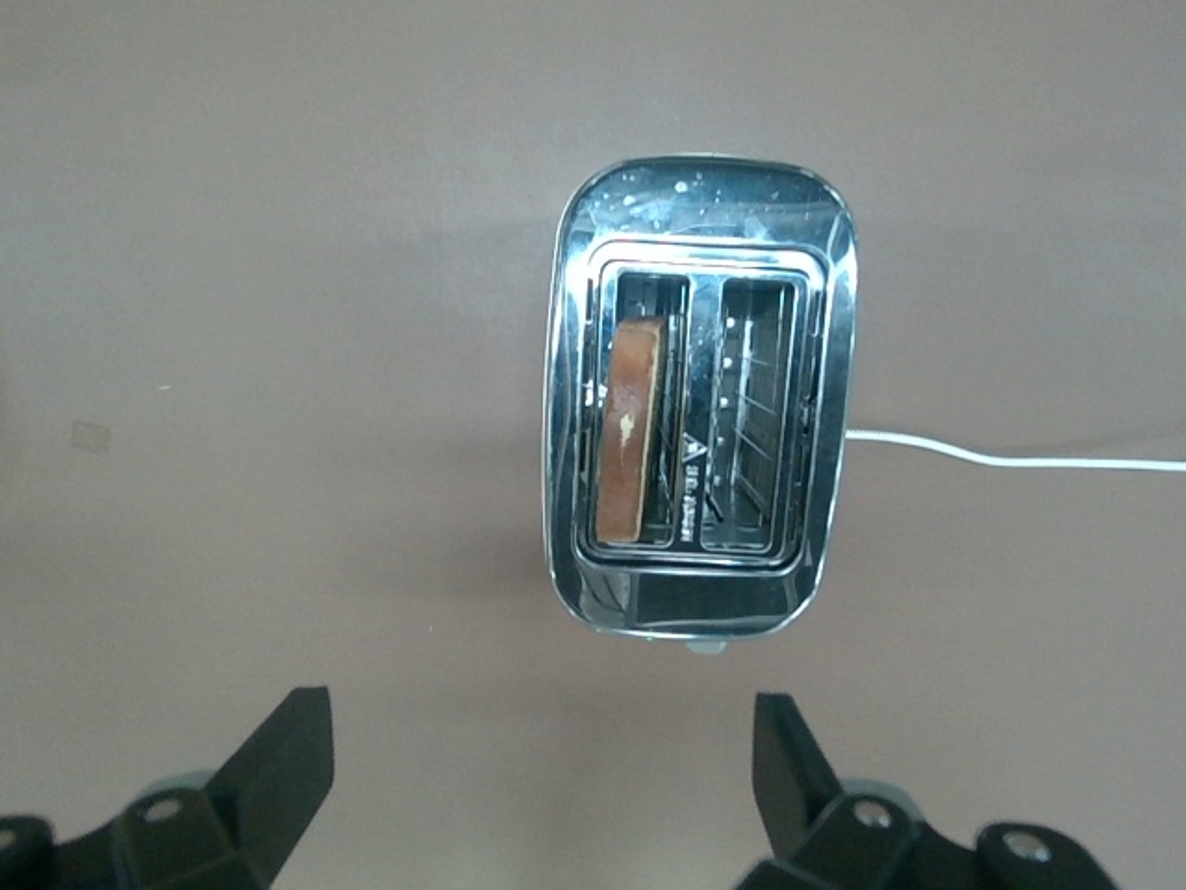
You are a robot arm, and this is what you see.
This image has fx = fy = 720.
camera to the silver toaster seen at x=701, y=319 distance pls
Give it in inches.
Around 14.1 inches

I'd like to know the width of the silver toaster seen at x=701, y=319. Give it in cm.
Around 15.4 centimetres

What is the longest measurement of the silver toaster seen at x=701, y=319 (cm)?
Around 24.6 centimetres

